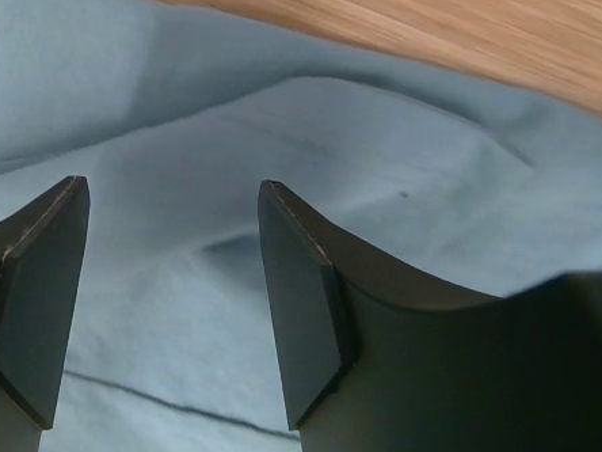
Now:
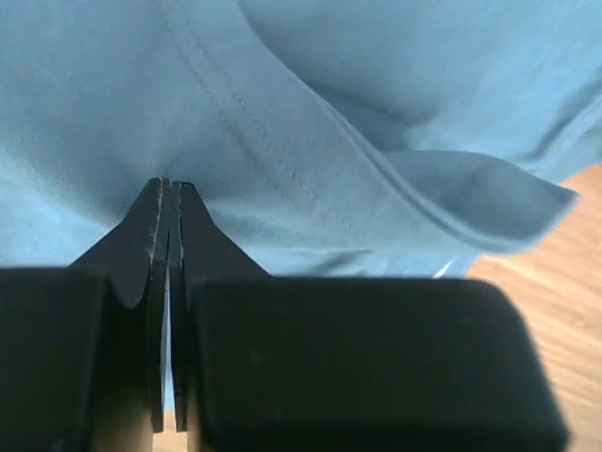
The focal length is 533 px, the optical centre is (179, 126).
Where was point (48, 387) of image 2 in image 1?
on the gripper
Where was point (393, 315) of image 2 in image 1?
on the gripper
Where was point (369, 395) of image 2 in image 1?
on the gripper
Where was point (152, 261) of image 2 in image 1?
on the gripper
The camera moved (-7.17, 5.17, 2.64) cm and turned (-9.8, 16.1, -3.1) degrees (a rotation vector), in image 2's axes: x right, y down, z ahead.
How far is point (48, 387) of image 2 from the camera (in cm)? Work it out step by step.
Same point in image 1: it moves with the camera, so can't triangulate
Depth by eye ≈ 3.1 cm
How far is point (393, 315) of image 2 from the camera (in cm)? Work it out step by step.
Same point in image 1: it moves with the camera, so can't triangulate
Depth by eye ≈ 3.3 cm
